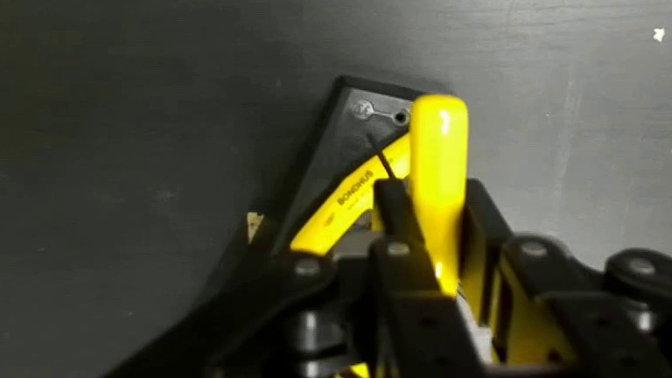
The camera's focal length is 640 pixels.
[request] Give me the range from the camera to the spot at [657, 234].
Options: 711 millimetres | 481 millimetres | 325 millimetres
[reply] 325 millimetres
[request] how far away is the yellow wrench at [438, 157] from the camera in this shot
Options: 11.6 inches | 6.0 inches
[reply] 6.0 inches
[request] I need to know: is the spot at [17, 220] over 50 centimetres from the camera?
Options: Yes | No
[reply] No
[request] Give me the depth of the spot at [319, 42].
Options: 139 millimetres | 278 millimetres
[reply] 278 millimetres
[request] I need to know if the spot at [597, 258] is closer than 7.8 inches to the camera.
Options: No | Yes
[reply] No
